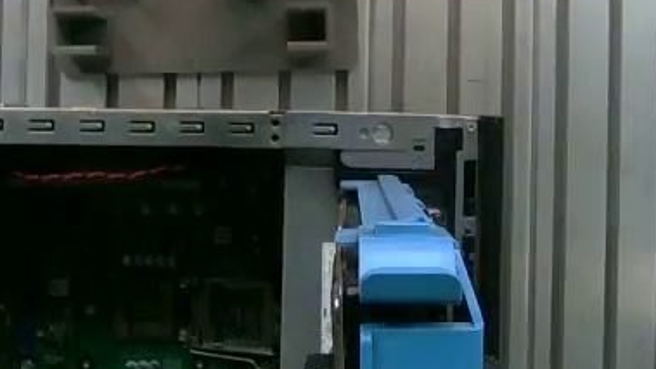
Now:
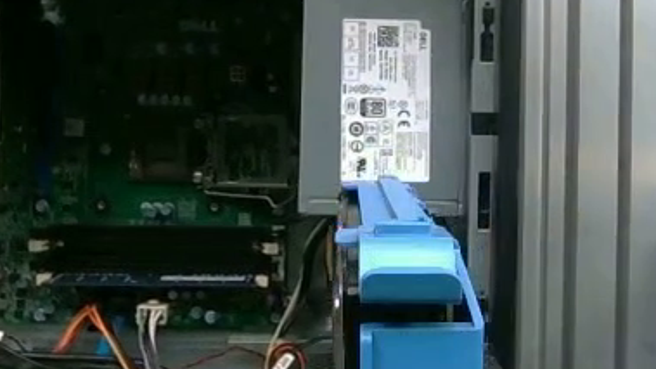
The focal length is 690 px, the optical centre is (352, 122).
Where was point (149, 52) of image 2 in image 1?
[134, 211]
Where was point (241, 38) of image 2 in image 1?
[226, 197]
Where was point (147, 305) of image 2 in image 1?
out of view
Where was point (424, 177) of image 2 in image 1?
out of view
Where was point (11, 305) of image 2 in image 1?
out of view
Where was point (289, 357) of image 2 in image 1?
out of view
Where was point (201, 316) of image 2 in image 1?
out of view
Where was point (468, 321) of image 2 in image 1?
on the gripper
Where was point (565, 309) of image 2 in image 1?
out of view
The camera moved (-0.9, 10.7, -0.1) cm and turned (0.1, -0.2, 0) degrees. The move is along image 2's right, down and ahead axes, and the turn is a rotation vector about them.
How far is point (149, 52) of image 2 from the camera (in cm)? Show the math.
Match in image 1: (134, 211)
Lens distortion: small
With the camera's turn undone = (134, 211) rotated by (-0.1, 0.2, 0) degrees = (137, 212)
Parallax in y = 212 − 52 = 160 px
Pixels from centre = 212 − 122 = 90 px
Depth = (focal length × move down − pixels from centre × move ahead) ÷ parallax = (690 × 10.7 − 90 × (-0.1)) ÷ 160 = (7383 − (-9)) ÷ 160 = 7392 ÷ 160 = 46.2 cm
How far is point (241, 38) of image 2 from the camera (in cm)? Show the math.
Match in image 1: (226, 197)
Lens distortion: small
With the camera's turn undone = (226, 197) rotated by (-0.1, 0.2, 0) degrees = (228, 198)
Parallax in y = 198 − 38 = 160 px
Pixels from centre = 198 − 122 = 76 px
Depth = (focal length × move down − pixels from centre × move ahead) ÷ parallax = (690 × 10.7 − 76 × (-0.1)) ÷ 160 = (7383 − (-7.6)) ÷ 160 = 7390.6 ÷ 160 = 46.2 cm
